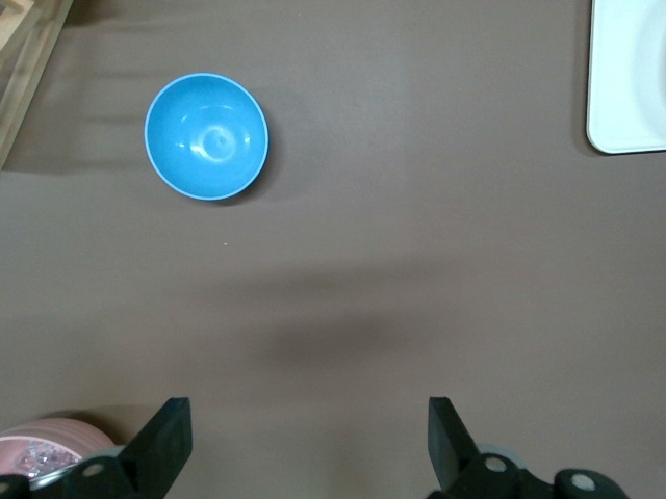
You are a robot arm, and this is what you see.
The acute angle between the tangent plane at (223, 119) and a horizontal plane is 14 deg.
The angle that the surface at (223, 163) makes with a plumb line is 81 deg.
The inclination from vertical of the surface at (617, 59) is 90 deg.
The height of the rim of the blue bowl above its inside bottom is 3.8 centimeters.
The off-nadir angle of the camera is 10 deg.
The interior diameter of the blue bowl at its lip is 12.6 centimeters.
